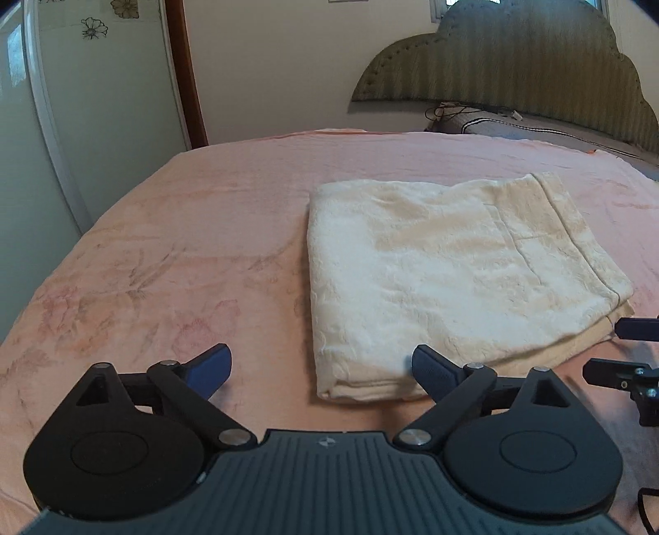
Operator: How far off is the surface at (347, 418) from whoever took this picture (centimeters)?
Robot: approx. 16.8 cm
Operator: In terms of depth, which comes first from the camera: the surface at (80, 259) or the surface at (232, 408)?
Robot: the surface at (232, 408)
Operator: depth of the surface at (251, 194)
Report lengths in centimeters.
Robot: approx. 39.6 cm
